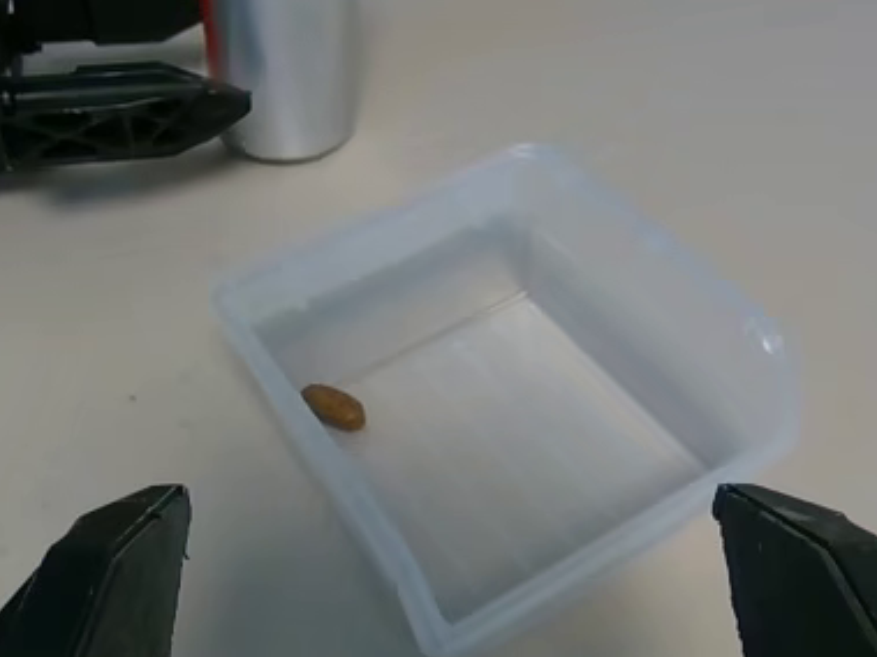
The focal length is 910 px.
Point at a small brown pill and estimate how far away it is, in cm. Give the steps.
Pixel: (334, 408)
Edges: (301, 391), (365, 423)
Span in pixels = sqrt((365 - 301)^2 + (423 - 391)^2) = 72 px
Real span ≈ 2.0 cm
Depth = focal length * real span / span in pixels = 910 * 2.0 / 72 = 25.3 cm
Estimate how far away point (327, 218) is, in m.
0.311
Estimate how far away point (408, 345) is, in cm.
26.5
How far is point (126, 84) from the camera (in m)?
0.287
